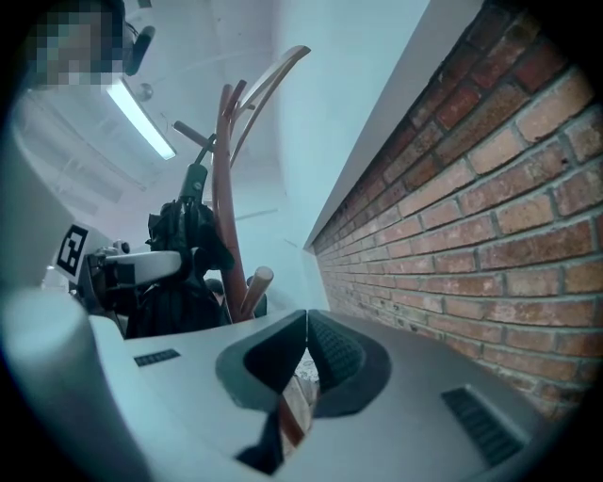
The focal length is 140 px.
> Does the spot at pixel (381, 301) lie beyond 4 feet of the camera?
no
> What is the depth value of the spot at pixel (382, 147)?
about 1.2 feet
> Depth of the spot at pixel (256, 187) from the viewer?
about 7.2 feet
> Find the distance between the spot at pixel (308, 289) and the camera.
about 6.2 feet
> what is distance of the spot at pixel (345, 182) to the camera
about 1.6 feet
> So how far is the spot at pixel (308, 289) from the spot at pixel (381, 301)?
about 4.6 feet
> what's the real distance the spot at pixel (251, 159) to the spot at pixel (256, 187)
about 1.9 feet
